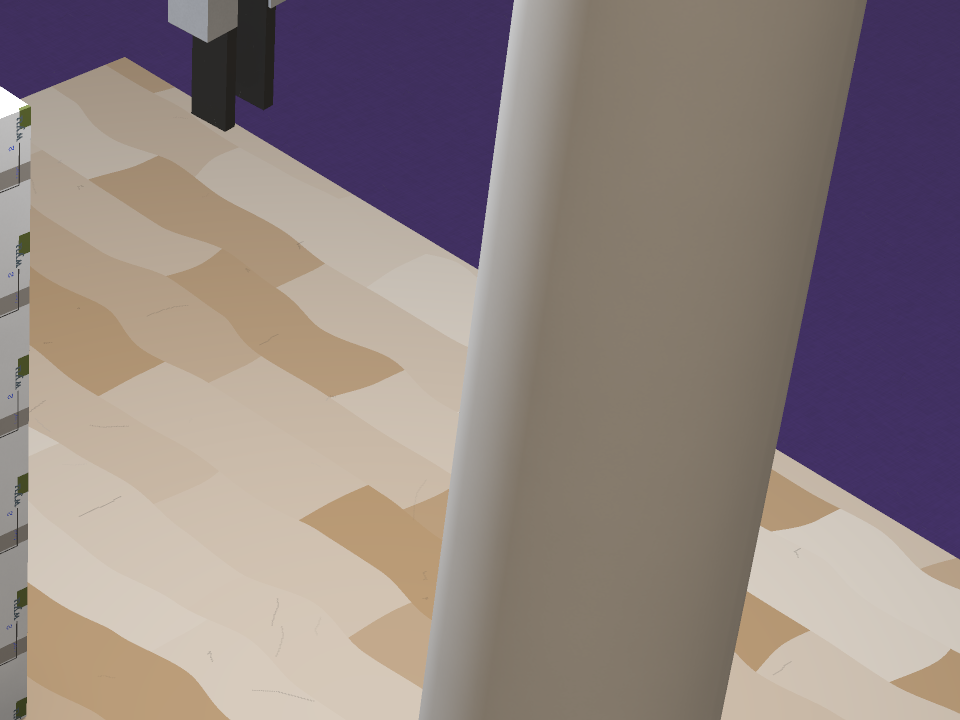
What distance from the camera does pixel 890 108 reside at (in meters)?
4.118

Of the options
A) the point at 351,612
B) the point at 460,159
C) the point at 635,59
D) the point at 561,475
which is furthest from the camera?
the point at 460,159

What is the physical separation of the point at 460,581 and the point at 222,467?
928 millimetres

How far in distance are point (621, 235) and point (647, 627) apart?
0.396 feet

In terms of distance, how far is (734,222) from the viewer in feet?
3.014

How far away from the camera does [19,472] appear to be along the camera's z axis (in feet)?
5.624

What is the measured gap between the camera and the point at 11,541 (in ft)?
5.674

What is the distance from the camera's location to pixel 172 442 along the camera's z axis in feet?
6.413

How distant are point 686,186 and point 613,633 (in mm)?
136

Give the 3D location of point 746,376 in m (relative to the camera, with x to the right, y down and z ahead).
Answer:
(0.058, 0.004, 0.957)

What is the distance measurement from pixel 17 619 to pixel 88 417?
8.95 inches

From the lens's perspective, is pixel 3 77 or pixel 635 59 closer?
pixel 635 59

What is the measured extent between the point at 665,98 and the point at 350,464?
106.5 cm

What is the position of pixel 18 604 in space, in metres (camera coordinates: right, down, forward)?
(-0.184, 0.098, 1.750)

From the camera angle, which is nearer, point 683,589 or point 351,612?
point 683,589

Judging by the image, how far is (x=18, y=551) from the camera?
1735 millimetres

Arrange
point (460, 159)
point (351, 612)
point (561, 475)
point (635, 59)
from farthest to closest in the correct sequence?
point (460, 159)
point (351, 612)
point (561, 475)
point (635, 59)

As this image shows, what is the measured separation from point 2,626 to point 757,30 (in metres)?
0.918

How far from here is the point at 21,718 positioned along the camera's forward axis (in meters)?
1.783

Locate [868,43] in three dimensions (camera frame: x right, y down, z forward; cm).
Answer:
(37.4, -30.5, 422.0)

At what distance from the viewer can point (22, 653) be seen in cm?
176.5

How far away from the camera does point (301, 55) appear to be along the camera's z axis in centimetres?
413.2
